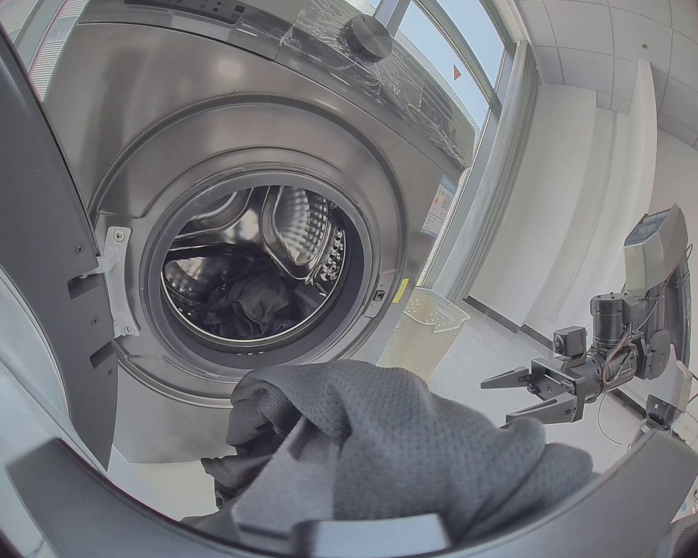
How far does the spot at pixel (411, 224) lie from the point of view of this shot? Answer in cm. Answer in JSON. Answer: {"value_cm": 34.9}
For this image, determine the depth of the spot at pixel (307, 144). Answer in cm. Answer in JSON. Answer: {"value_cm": 20.4}
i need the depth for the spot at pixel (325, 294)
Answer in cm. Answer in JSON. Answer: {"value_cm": 43.7}
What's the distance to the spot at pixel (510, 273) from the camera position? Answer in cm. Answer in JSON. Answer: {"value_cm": 194.6}
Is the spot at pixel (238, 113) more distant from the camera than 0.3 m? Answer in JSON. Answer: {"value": false}
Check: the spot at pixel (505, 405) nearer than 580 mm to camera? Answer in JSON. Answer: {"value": false}
